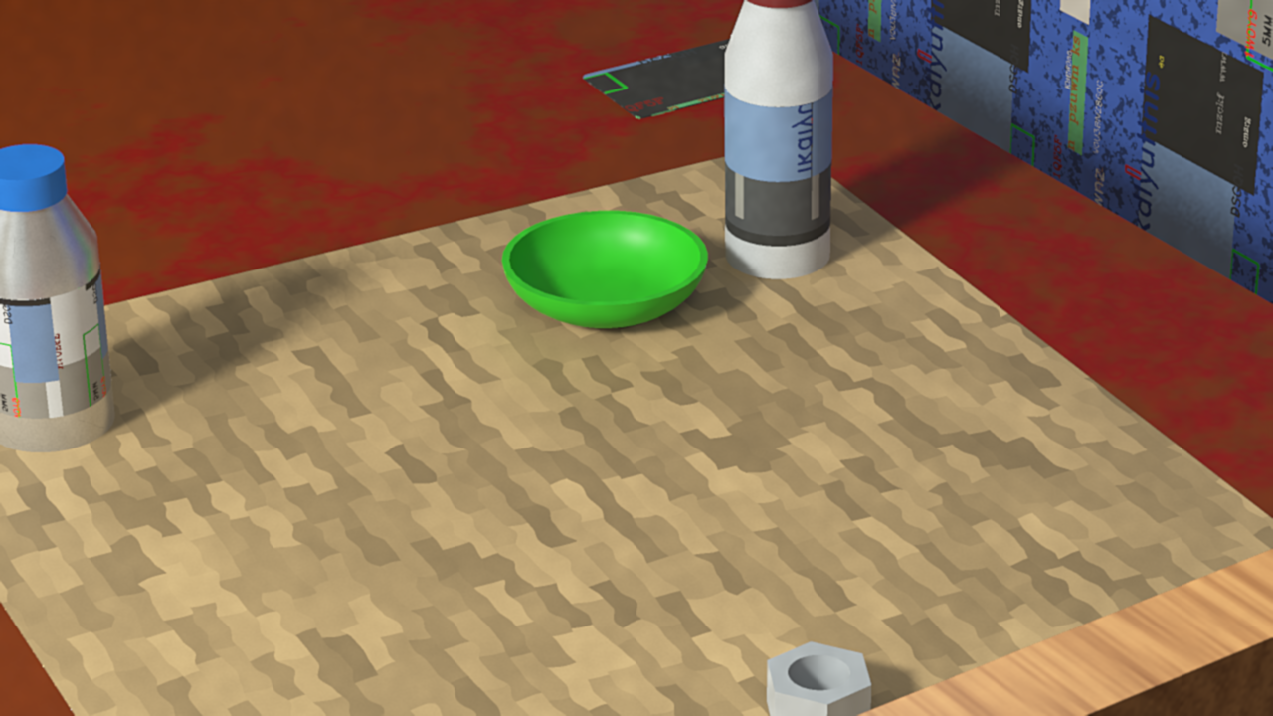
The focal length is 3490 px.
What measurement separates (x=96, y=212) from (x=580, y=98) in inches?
9.16

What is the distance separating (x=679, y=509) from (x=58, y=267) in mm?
246

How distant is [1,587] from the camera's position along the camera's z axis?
1240 mm

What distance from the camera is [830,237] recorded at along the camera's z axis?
57.77 inches

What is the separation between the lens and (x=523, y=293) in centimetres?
138.8

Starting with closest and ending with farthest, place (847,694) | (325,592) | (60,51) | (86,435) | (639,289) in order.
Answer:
(847,694) → (325,592) → (86,435) → (639,289) → (60,51)

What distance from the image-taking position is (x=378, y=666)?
1.193 meters

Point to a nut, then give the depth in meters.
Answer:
(818, 682), 1.170 meters

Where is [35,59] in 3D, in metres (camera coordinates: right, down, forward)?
(-0.282, -0.140, 1.639)

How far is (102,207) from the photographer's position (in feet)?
4.928

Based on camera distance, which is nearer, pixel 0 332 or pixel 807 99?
pixel 0 332

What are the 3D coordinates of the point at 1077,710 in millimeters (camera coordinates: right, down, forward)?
(69, 55, 548)

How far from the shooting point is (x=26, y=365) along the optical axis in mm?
1303

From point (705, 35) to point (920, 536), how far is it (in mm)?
453

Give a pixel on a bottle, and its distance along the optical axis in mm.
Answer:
(49,310), 1293 mm

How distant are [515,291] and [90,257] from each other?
18.4 centimetres

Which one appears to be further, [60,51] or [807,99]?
[60,51]

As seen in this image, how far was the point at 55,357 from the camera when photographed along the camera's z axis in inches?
51.29

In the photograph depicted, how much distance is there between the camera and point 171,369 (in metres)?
1.376
